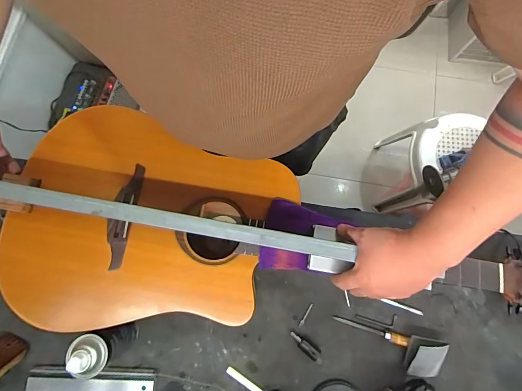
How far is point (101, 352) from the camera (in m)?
0.502
